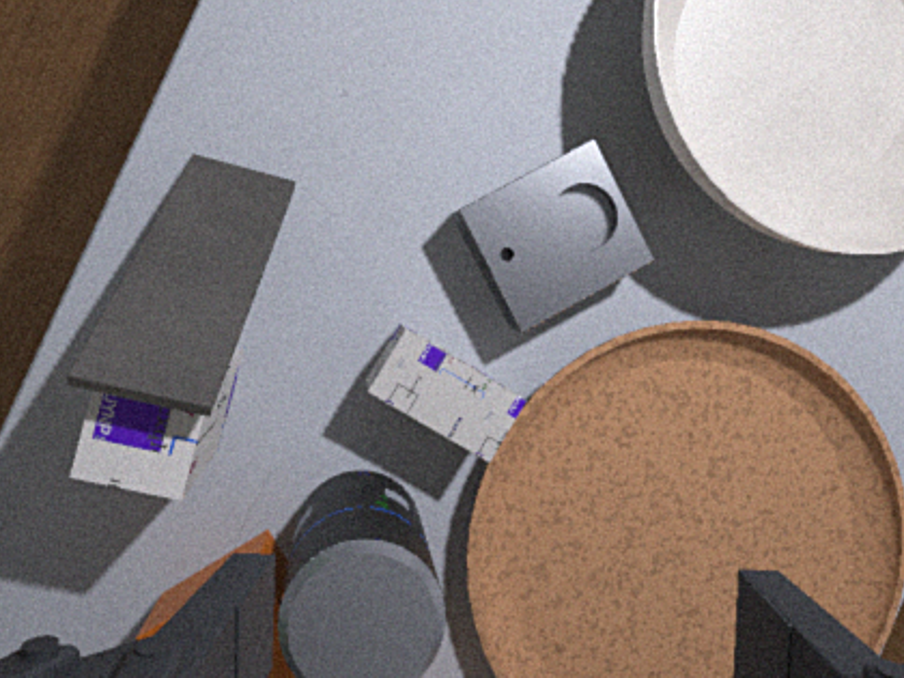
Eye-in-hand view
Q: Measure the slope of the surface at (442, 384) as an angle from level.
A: 0°.
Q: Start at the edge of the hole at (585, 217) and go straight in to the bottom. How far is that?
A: 1 cm.
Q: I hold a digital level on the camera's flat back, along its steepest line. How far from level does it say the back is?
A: 9°.
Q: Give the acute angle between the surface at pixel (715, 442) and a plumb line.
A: 90°.
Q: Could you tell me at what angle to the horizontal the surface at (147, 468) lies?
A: 0°.
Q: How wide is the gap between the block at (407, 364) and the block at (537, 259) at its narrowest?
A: 3 cm.
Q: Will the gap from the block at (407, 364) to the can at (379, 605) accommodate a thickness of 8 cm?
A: No.
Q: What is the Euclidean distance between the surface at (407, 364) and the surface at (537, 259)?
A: 8 cm.
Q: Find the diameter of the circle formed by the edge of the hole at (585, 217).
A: 4 cm.
